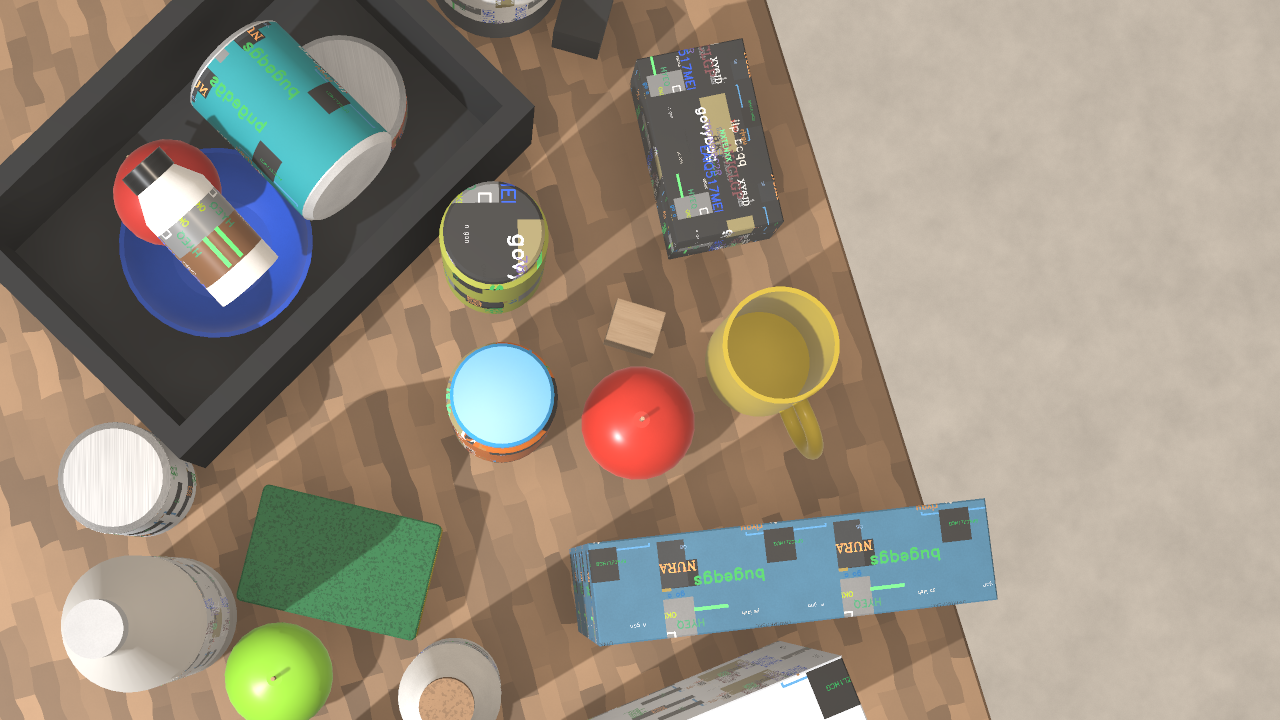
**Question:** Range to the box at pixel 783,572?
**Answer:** Approximately 116 centimeters.

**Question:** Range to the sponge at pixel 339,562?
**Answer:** Approximately 139 centimeters.

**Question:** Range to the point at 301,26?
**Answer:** Approximately 146 centimeters.

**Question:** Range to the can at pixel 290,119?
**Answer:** Approximately 134 centimeters.

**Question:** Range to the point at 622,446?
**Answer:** Approximately 139 centimeters.

